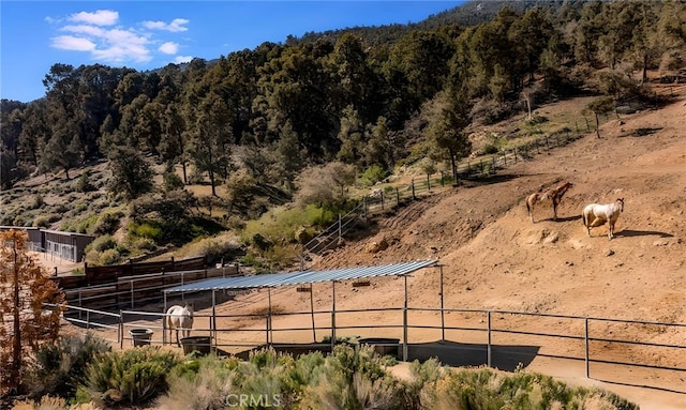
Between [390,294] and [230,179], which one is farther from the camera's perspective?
[230,179]

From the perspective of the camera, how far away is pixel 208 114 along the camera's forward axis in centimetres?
5391

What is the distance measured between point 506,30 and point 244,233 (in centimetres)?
4617

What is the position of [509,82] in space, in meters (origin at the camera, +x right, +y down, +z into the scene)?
(18.13, -13.29, 59.00)

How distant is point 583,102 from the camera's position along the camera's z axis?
51.3 m

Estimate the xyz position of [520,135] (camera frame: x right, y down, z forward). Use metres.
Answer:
(14.62, -5.74, 44.72)

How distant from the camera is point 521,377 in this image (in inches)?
335

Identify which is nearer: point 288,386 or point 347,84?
point 288,386

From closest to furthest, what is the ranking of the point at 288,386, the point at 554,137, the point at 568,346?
1. the point at 288,386
2. the point at 568,346
3. the point at 554,137

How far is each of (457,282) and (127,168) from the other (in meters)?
32.9

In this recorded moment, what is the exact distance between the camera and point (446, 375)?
30.3 ft

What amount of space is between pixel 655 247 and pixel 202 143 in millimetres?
39314

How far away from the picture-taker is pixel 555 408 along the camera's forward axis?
7.17 meters

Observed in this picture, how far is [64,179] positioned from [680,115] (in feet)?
246

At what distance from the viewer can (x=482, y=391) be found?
7992mm

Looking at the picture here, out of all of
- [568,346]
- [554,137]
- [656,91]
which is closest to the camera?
[568,346]

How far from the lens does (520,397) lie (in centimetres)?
764

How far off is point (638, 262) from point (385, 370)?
13301 millimetres

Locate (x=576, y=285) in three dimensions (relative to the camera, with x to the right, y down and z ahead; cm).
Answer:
(796, 275, 1853)

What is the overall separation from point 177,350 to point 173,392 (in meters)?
4.17

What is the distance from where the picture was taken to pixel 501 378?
859 cm

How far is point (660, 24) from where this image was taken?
52.2 metres

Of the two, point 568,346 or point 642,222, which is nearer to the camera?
point 568,346
